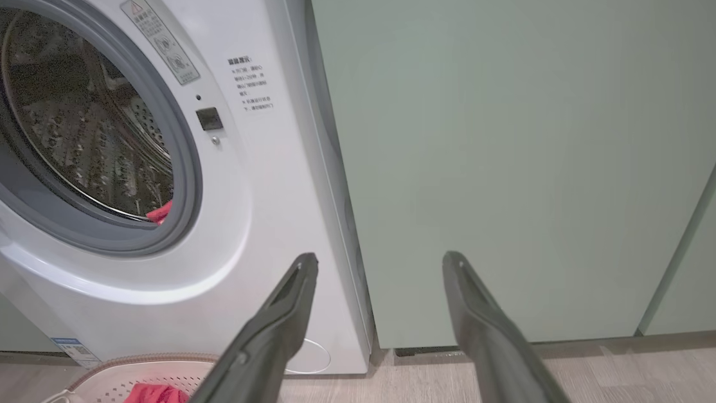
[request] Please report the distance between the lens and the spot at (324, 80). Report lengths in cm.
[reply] 34.0cm
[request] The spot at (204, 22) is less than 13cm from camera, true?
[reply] nope
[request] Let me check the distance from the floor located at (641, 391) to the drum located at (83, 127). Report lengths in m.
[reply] 1.141m
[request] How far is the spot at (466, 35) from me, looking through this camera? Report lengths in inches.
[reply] 11.7in
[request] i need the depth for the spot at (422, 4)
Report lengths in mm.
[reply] 290mm
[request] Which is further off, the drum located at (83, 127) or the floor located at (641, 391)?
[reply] the drum
